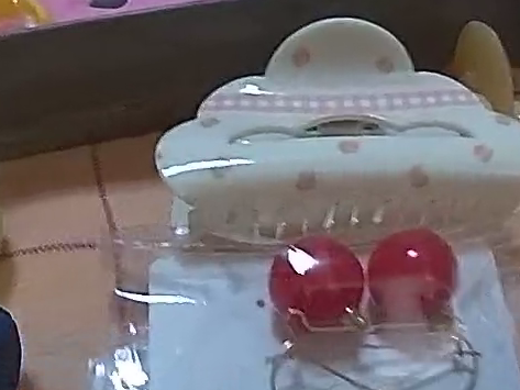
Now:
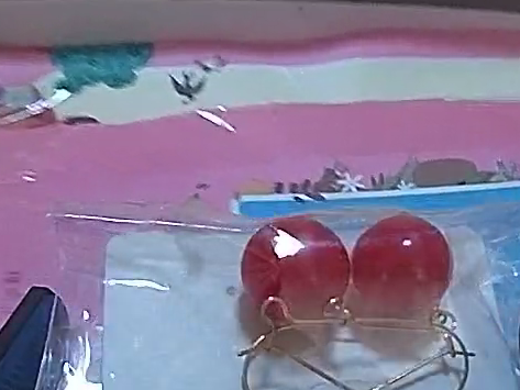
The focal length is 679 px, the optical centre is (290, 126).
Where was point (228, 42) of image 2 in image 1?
out of view
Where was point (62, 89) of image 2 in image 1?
out of view
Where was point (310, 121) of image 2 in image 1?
out of view
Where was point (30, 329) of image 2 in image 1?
on the gripper
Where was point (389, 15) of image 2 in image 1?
out of view
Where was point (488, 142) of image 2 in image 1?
out of view
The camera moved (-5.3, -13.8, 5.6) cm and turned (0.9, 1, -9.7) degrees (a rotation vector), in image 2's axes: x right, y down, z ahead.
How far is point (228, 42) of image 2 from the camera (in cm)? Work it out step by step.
Match in image 1: out of view, so can't triangulate
Depth by eye ≈ 25.0 cm
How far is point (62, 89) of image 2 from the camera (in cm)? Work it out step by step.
Match in image 1: out of view, so can't triangulate
Depth by eye ≈ 22.3 cm
